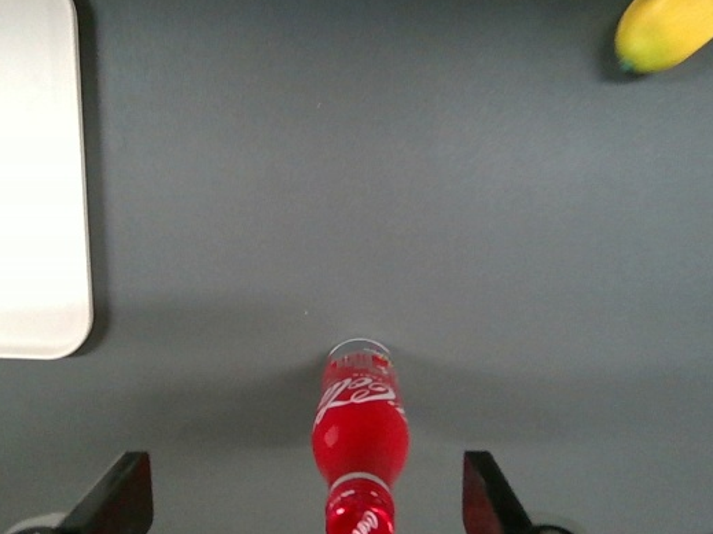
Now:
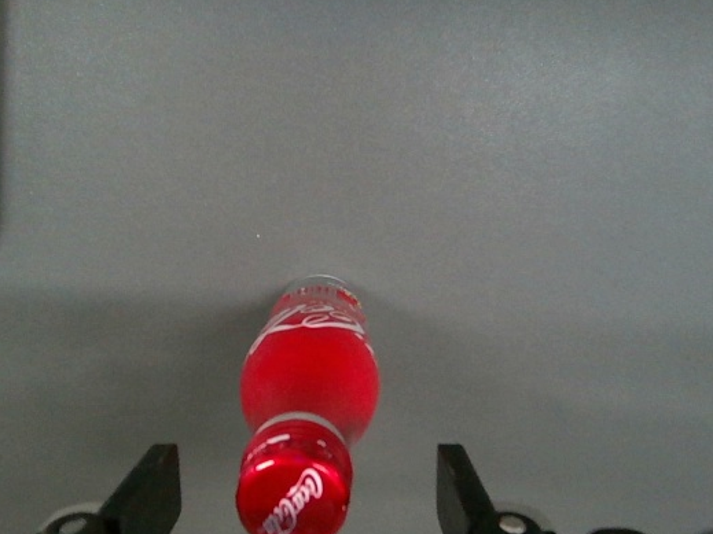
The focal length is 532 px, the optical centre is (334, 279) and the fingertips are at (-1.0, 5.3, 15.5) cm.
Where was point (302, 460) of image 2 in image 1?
[363, 506]
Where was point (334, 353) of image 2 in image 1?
[375, 422]
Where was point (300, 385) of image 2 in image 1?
[355, 451]
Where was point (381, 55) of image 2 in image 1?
[388, 165]
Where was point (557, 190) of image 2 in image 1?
[540, 255]
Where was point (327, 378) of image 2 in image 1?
[373, 443]
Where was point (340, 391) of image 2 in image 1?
[382, 451]
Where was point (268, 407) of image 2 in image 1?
[335, 467]
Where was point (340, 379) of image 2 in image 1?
[381, 442]
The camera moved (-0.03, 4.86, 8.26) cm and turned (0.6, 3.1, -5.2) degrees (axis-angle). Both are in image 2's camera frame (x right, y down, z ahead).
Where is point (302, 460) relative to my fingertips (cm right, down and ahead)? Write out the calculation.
Same point in image 1: (363, 506)
Lens distortion: small
With the camera's turn undone = (363, 506) rotated by (-0.6, -3.1, 5.2) degrees = (313, 513)
Shift in y = 513 - 460 = 53 px
Pixels from centre = 513 - 279 = 234 px
Depth = (focal length * move down - pixels from centre * move ahead) / shift = (532 * 4.86 - 234 * 8.26) / 53 = (2585.52 - 1932.84) / 53 = 652.68 / 53 = 12.3 cm
Right of the camera = (x - centre x) * depth / focal length = (302 - 334) * 12.3 / 532 = -0.7 cm
Down from the camera = (y - centre y) * depth / focal length = (460 - 279) * 12.3 / 532 = 4.2 cm
From the fingertips = (right, down, depth) - fingertips = (-0.7, 4.2, 12.3) - (-1.0, 5.3, 15.5) = (0.3, -1.1, -3.2) cm
Is that point where the fingertips would close? maybe
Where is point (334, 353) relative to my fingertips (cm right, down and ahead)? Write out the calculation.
Same point in image 1: (375, 422)
Lens distortion: small
With the camera's turn undone = (375, 422) rotated by (-0.6, -3.1, 5.2) degrees = (333, 430)
Shift in y = 430 - 353 = 77 px
Pixels from centre = 430 - 279 = 151 px
Depth = (focal length * move down - pixels from centre * move ahead) / shift = (532 * 4.86 - 151 * 8.26) / 77 = (2585.52 - 1247.26) / 77 = 1338.26 / 77 = 17.4 cm
Right of the camera = (x - centre x) * depth / focal length = (334 - 334) * 17.4 / 532 = 0.0 cm
Down from the camera = (y - centre y) * depth / focal length = (353 - 279) * 17.4 / 532 = 2.4 cm
From the fingertips = (right, down, depth) - fingertips = (0.0, 2.4, 17.4) - (-1.0, 5.3, 15.5) = (1.0, -2.9, 1.9) cm
Is that point where the fingertips would close? no
